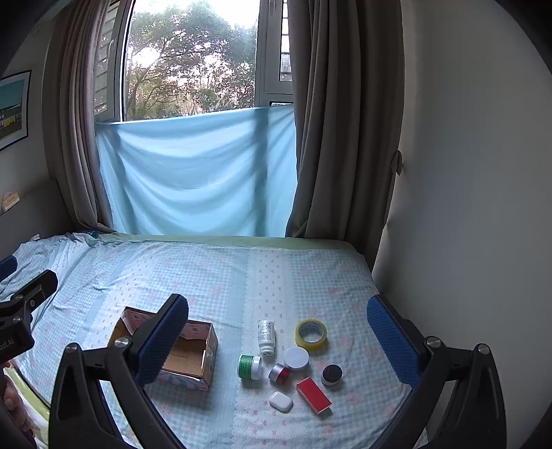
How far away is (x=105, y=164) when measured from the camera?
0.937 metres

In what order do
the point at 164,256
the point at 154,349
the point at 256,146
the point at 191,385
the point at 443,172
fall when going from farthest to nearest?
1. the point at 256,146
2. the point at 164,256
3. the point at 443,172
4. the point at 191,385
5. the point at 154,349

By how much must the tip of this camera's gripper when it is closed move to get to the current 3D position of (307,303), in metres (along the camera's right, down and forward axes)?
(0.101, 0.188, 0.548)

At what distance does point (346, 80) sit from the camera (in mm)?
615

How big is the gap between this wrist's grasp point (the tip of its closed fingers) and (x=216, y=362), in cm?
50.6

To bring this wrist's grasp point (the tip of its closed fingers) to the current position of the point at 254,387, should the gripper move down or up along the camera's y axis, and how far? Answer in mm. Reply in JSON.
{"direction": "down", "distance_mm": 348}

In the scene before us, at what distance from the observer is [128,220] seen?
1168mm

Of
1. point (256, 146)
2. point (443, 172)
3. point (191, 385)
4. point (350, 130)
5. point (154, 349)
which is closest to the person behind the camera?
point (154, 349)

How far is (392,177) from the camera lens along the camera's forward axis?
78.2 centimetres

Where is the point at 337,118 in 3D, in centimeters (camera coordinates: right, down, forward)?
(23.3, -45.0, 69.6)

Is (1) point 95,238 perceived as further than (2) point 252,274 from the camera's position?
Yes

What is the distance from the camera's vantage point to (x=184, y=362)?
47.4 centimetres

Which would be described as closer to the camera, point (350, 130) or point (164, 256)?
point (350, 130)

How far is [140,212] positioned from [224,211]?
1.882ft

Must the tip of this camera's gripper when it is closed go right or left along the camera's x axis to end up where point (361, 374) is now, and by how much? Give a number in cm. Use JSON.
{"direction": "right", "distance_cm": 23.0}

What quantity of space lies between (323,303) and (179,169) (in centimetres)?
95.2

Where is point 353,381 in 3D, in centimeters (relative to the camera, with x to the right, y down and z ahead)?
(20.3, 38.5, 43.7)

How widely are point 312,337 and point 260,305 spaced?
0.199 meters

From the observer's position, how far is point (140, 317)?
1.678 ft

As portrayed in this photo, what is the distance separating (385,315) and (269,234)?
114.7cm

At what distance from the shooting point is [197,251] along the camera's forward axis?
0.883 meters

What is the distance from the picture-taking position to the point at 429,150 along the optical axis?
0.567 m

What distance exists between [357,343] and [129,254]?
102.5 cm

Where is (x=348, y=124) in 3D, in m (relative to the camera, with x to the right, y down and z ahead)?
(0.285, -0.443, 0.719)

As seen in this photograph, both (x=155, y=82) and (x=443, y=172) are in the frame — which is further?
(x=155, y=82)

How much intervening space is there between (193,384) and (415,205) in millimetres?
926

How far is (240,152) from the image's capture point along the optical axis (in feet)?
3.213
